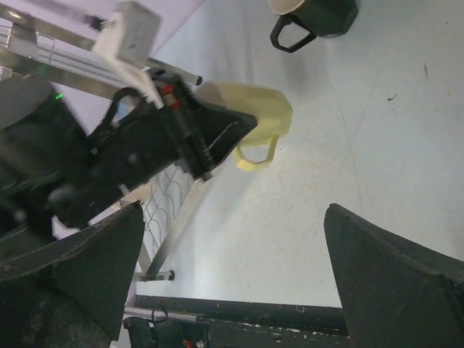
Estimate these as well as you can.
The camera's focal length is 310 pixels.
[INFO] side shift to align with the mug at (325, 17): 12 cm right
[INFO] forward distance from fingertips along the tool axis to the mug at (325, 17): 34 cm
